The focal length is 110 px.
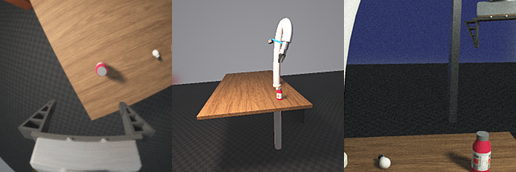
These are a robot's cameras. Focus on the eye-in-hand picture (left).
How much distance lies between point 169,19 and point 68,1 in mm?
465

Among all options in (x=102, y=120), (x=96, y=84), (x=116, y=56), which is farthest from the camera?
(x=102, y=120)

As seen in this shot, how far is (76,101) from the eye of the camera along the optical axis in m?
1.493

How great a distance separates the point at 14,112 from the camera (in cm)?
176.2

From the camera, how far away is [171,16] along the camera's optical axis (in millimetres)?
337

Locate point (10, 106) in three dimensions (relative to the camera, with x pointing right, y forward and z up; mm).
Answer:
(-1396, 1728, -375)

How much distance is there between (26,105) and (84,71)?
1568mm

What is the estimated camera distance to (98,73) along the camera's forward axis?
363mm

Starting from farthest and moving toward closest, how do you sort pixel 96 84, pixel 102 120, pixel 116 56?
pixel 102 120, pixel 96 84, pixel 116 56

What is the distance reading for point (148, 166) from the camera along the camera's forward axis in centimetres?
176.4

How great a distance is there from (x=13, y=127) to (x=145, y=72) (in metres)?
2.489

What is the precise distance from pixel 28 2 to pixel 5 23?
0.615 m

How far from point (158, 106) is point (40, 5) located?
67.20 inches

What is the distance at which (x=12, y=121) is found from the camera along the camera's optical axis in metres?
1.848

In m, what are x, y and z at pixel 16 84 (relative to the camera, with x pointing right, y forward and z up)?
(-1.119, 1.567, 0.022)

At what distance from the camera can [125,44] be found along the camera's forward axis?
417 mm

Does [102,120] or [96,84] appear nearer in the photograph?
[96,84]

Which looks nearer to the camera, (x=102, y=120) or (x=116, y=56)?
(x=116, y=56)

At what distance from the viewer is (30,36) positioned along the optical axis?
1314 mm

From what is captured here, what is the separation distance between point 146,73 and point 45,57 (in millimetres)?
1269

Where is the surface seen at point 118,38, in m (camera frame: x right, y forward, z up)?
(0.130, 0.415, 0.192)

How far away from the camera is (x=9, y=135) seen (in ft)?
6.655
